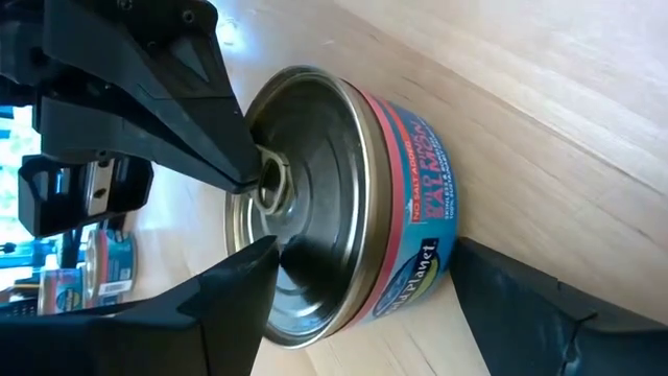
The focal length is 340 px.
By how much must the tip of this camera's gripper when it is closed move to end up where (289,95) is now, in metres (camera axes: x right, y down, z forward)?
(-0.025, -0.050, 0.000)

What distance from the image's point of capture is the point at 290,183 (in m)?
0.104

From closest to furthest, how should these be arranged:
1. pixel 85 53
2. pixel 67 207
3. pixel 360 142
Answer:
pixel 360 142 < pixel 85 53 < pixel 67 207

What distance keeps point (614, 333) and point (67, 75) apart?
0.171 meters

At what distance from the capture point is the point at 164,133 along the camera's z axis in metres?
0.115

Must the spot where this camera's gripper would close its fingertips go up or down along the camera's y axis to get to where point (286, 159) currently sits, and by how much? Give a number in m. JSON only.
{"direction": "up", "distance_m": 0.029}

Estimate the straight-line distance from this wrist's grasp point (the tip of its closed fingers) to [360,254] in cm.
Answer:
2.8

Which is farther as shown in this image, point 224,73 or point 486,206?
point 224,73

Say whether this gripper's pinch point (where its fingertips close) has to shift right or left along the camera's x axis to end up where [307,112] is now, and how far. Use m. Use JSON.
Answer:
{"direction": "left", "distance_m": 0.019}

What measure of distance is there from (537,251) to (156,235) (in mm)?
356

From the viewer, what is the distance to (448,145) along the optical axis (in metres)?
0.110

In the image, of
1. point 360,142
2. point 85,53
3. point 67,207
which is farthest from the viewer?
point 67,207

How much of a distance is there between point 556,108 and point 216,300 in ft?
0.306

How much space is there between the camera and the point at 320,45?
0.525 ft

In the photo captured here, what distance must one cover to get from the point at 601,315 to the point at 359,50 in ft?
0.396

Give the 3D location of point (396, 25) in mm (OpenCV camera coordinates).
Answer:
(22, -63, 127)

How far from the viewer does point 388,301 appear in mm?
96

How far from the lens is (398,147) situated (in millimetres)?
91

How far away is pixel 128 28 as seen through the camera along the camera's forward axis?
110 millimetres

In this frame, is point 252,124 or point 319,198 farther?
point 252,124

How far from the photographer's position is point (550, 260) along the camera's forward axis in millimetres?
88

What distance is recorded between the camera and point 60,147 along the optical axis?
12.8 centimetres

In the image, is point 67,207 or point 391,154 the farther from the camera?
point 67,207

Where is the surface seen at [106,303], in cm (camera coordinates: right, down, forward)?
(-31.0, 15.1, 45.1)

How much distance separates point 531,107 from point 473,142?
0.018 metres

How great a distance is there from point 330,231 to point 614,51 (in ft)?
0.266

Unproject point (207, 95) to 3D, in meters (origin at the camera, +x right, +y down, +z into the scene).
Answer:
(-0.044, -0.033, 0.115)
